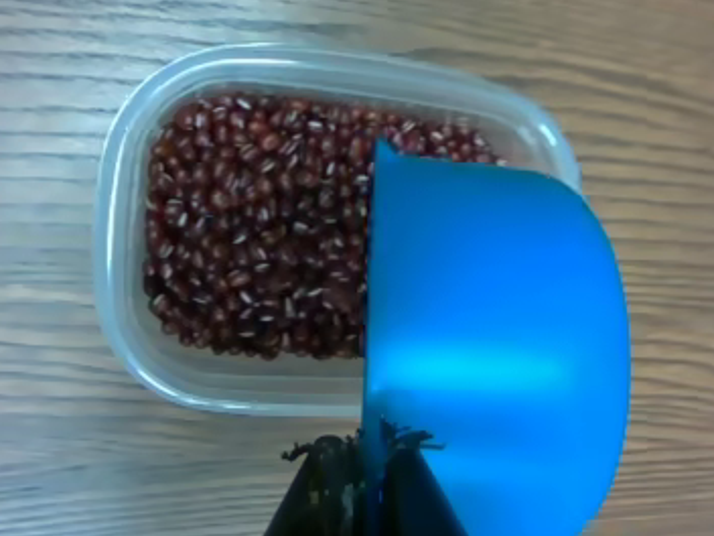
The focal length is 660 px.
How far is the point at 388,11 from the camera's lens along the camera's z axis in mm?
275

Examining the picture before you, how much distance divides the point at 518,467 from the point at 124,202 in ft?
0.47

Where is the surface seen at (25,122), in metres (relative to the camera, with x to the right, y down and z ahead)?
(-0.125, -0.055, 0.250)

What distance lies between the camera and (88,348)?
272 mm

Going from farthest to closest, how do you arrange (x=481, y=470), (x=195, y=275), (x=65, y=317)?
1. (x=65, y=317)
2. (x=195, y=275)
3. (x=481, y=470)

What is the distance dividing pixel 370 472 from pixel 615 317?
50 mm

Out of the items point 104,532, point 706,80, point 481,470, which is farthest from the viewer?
point 706,80

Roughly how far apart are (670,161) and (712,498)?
0.647ft

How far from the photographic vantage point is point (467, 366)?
101mm

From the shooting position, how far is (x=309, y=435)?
0.30 m

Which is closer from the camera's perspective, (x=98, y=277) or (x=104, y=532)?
(x=98, y=277)

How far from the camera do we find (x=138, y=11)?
25.2 centimetres

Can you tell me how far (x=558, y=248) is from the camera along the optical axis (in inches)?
4.38

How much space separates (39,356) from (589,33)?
0.914 ft

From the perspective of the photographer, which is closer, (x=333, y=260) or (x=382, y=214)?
(x=382, y=214)

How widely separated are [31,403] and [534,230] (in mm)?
234

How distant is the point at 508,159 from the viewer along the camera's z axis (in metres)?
0.25

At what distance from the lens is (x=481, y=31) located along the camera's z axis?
0.29 m

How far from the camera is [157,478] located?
290 millimetres

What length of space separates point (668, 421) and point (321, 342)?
0.730ft

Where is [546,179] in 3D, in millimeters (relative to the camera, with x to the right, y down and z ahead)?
(37, -17, 127)

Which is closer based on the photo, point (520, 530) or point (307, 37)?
point (520, 530)

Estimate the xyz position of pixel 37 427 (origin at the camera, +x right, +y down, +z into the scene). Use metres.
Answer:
(-0.128, 0.064, 0.273)
